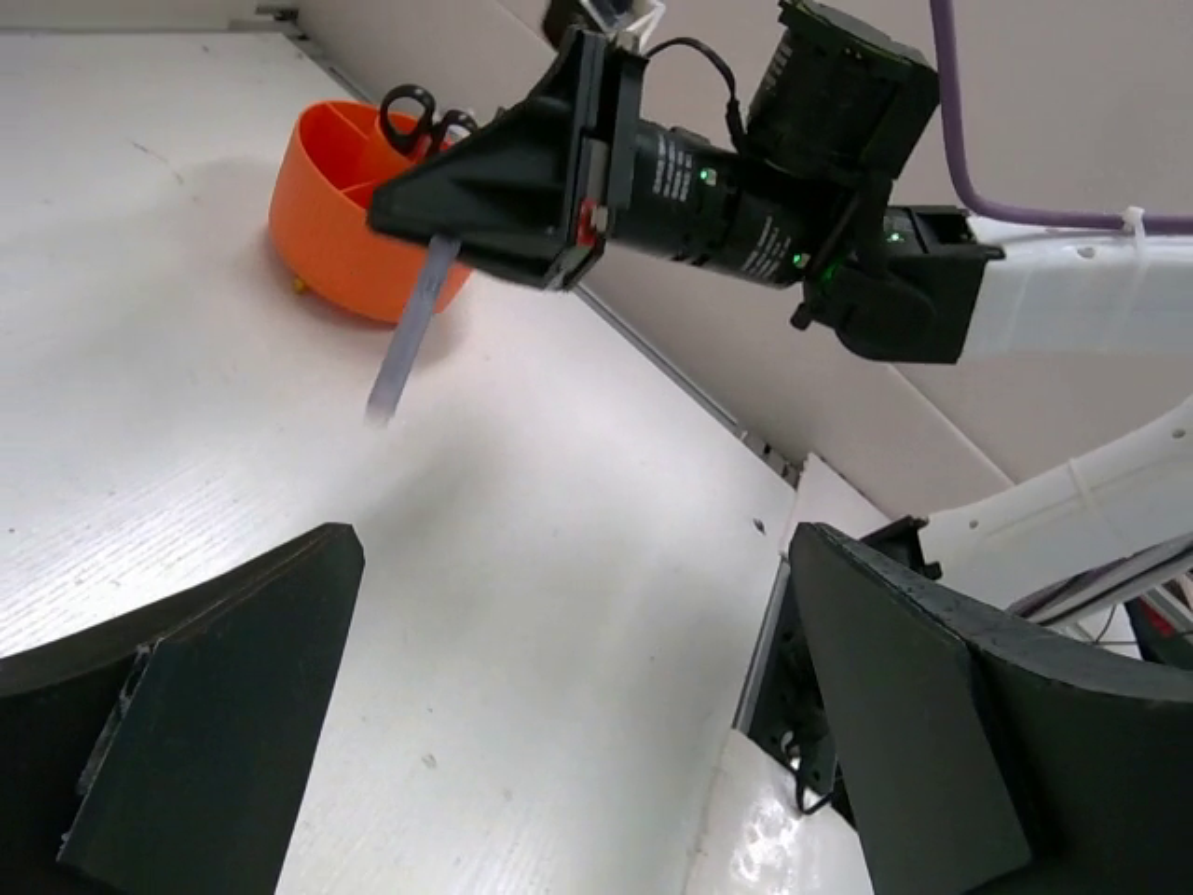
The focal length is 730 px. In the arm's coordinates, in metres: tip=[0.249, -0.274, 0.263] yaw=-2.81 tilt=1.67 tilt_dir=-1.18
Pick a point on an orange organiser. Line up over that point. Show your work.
Orange organiser: pixel (336, 226)
Where the gripper would land: (256, 874)
Error right in the picture ≈ -0.083 m (measured in the arm's xy plane; from this camera angle, the point appears right of the landing spot)
Error up in the picture ≈ 0.343 m
Picture right, in the arm's axes = (cos(yaw), sin(yaw)) = (cos(-2.81), sin(-2.81)) = (-0.946, -0.326)
Picture up, in the arm's axes = (-sin(yaw), cos(yaw)) = (0.326, -0.946)
Move = error right × picture right + error up × picture up = -0.083 × (-0.946, -0.326) + 0.343 × (0.326, -0.946) = (0.190, -0.297) m
New position = tip + move = (0.249, -0.274) + (0.190, -0.297) = (0.439, -0.571) m
Distance to move = √(0.190² + (-0.297)²) = 0.353 m
Lined up to begin with (within 0.02 m)? 0.353 ≥ 0.02, so no
